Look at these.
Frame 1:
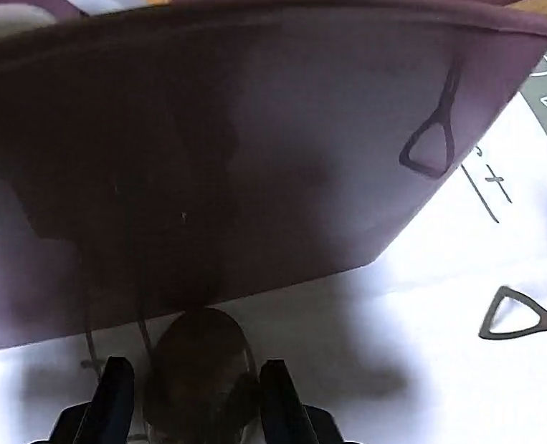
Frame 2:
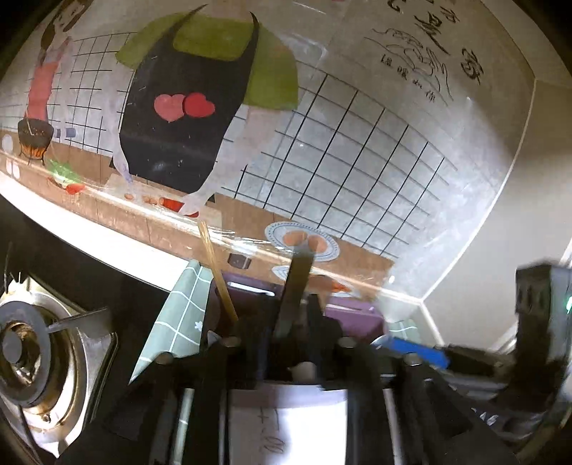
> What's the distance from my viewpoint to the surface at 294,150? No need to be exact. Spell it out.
Twenty-five centimetres
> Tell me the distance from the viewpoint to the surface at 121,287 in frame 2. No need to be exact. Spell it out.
Twenty-one centimetres
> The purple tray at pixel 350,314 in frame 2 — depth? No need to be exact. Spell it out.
Twenty-two centimetres
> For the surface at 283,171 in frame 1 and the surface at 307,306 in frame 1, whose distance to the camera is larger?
The surface at 307,306 in frame 1
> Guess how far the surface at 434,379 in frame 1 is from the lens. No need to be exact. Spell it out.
Fourteen centimetres
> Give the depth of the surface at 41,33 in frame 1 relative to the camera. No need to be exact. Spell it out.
Four centimetres
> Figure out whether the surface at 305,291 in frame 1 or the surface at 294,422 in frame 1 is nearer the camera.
The surface at 294,422 in frame 1
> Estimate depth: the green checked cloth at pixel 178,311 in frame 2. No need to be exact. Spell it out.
Twenty-three centimetres
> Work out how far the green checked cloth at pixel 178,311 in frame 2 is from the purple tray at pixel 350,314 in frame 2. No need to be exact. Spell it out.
Twenty centimetres
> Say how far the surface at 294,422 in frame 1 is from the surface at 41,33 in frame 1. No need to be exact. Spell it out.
Nine centimetres
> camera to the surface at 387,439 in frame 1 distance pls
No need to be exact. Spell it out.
Twelve centimetres
